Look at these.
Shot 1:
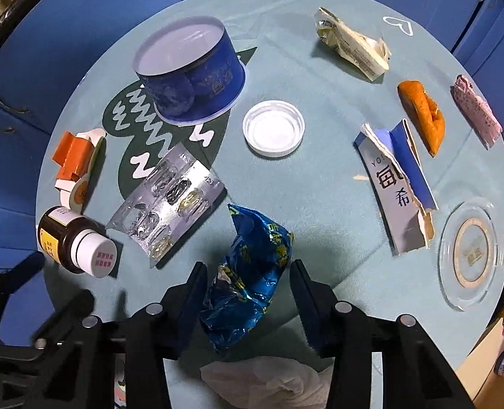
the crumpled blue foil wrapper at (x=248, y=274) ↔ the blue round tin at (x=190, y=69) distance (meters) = 0.124
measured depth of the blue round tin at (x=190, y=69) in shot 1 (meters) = 0.117
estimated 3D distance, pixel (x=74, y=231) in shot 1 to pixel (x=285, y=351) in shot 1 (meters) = 0.163
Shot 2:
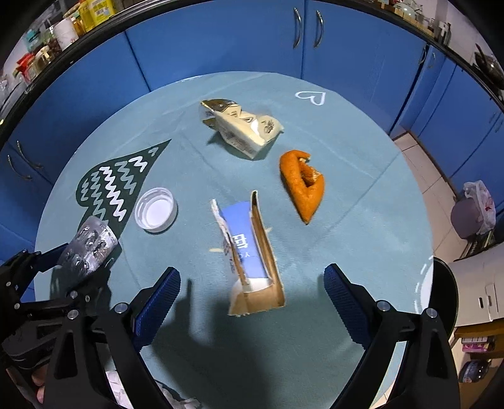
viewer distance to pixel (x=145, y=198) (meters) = 0.161
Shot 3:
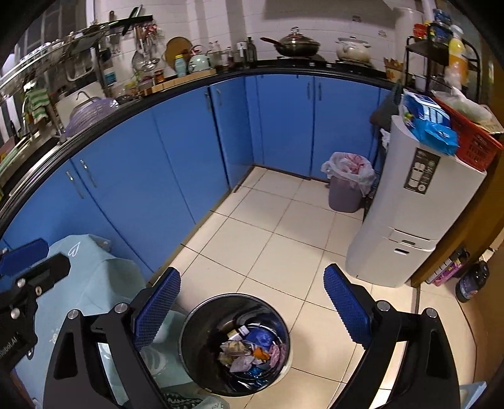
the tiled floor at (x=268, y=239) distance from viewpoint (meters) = 1.046
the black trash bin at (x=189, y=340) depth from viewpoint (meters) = 0.346
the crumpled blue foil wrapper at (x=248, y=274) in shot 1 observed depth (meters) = 0.112
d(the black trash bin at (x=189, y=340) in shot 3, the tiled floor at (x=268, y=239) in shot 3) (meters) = 0.749
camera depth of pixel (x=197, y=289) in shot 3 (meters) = 0.862
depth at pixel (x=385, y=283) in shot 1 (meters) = 0.121
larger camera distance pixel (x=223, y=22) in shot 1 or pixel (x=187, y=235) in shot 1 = pixel (x=223, y=22) in shot 1
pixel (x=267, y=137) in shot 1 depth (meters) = 0.146
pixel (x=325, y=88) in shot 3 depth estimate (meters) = 0.863
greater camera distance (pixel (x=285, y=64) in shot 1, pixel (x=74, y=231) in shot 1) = pixel (x=285, y=64) in shot 1
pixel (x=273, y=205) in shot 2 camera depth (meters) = 0.158
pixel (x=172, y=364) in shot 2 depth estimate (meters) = 0.106
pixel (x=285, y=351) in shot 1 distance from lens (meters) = 0.121
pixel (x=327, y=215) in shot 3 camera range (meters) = 1.124
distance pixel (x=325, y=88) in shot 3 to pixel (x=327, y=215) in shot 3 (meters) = 0.762
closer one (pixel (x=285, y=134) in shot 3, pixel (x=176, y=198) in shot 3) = pixel (x=176, y=198) in shot 3
